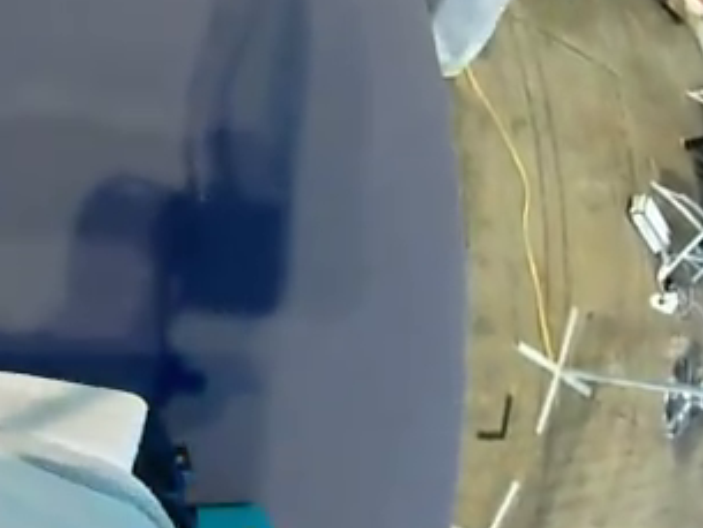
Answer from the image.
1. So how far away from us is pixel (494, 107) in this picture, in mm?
~1648 millimetres.
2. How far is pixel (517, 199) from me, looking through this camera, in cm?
~162.2 centimetres.
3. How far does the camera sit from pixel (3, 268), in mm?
~348 millimetres.
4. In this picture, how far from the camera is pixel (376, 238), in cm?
~49.6 centimetres.
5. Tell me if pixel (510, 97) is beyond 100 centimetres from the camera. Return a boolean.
True
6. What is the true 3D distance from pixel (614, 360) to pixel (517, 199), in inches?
~31.1 inches.
